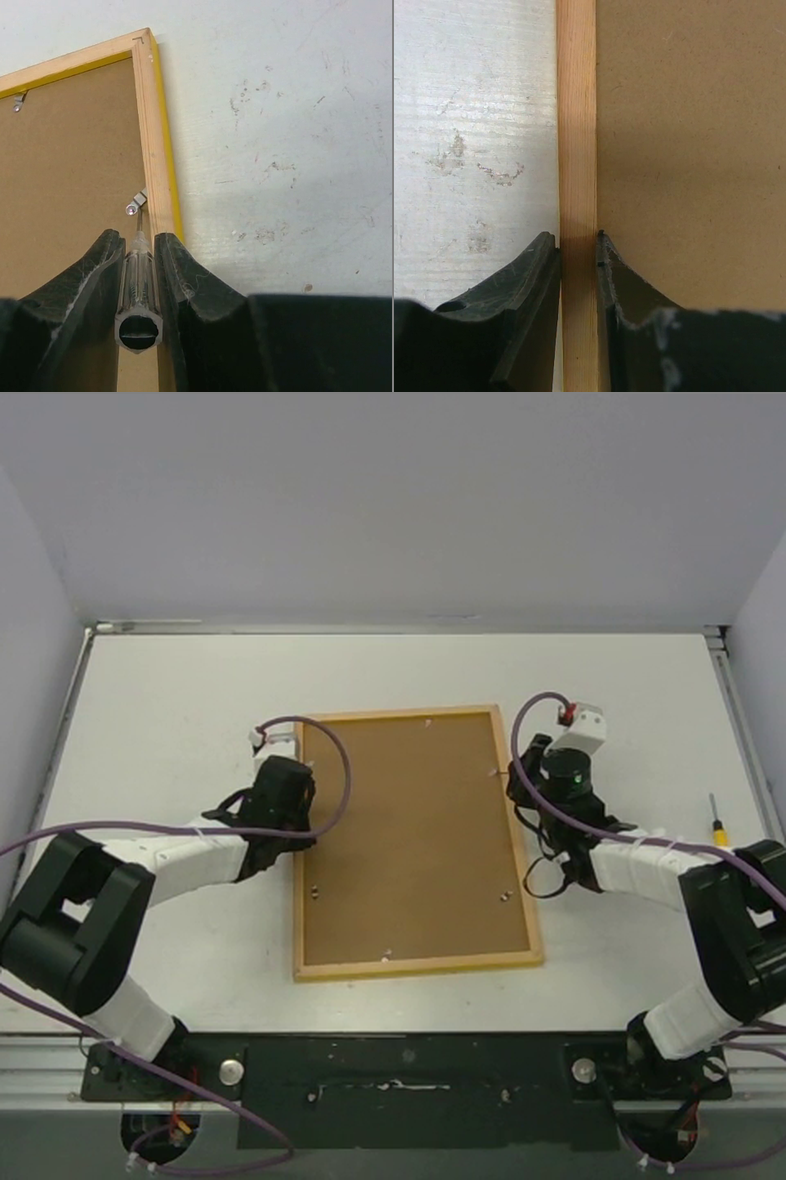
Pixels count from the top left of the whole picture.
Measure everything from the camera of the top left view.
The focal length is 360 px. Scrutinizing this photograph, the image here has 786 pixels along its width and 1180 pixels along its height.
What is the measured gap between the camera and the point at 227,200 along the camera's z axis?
226mm

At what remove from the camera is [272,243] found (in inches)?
8.40

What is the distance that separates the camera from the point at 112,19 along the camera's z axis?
0.286m

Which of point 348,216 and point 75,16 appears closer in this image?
point 348,216

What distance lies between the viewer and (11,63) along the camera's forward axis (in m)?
0.298

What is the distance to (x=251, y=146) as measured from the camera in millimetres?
232

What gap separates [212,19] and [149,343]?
24.0 cm

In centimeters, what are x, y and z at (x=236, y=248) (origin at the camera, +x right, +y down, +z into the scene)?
(2.3, 3.1, 21.6)

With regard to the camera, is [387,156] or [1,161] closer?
[387,156]

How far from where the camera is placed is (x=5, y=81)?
274 mm

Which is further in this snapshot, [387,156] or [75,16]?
[75,16]

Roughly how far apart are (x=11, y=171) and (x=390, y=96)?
0.259 meters

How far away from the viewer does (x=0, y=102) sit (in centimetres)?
27.7

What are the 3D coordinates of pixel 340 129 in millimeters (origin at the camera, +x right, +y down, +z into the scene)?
(85, -40, 224)

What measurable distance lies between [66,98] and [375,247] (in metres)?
0.228

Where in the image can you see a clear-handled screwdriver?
(139, 286)

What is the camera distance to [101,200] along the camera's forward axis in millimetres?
234

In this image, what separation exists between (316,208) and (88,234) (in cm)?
14.2
